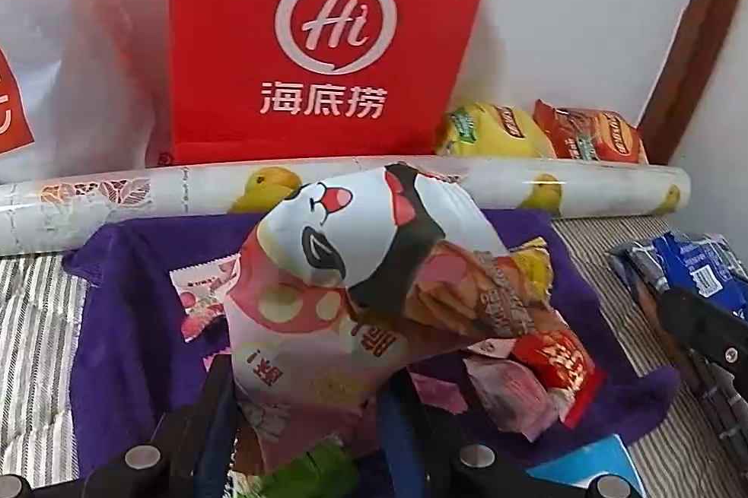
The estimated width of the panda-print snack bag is 4.4 centimeters.
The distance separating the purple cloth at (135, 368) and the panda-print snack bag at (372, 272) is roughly 18.3 centimeters.
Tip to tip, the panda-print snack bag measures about 6.3 centimeters.
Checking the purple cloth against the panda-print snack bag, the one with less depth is the panda-print snack bag.
